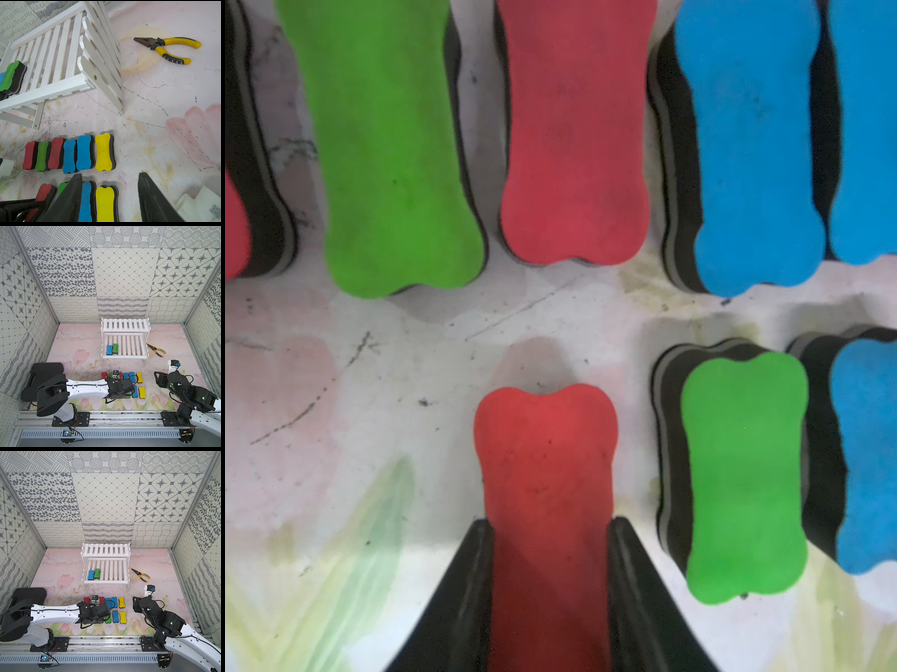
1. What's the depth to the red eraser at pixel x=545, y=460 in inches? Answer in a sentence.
The red eraser at pixel x=545, y=460 lies at roughly 3.7 inches from the camera.
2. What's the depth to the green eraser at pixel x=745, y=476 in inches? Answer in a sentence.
The green eraser at pixel x=745, y=476 lies at roughly 4.4 inches from the camera.
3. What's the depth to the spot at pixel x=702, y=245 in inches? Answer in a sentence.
The spot at pixel x=702, y=245 lies at roughly 3.9 inches from the camera.
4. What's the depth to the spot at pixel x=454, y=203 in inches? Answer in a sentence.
The spot at pixel x=454, y=203 lies at roughly 3.4 inches from the camera.
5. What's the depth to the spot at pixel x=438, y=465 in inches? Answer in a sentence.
The spot at pixel x=438, y=465 lies at roughly 4.7 inches from the camera.
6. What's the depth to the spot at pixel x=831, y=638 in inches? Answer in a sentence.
The spot at pixel x=831, y=638 lies at roughly 6.0 inches from the camera.
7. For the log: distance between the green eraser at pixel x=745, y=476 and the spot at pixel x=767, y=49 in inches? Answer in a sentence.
The distance from the green eraser at pixel x=745, y=476 to the spot at pixel x=767, y=49 is 4.2 inches.
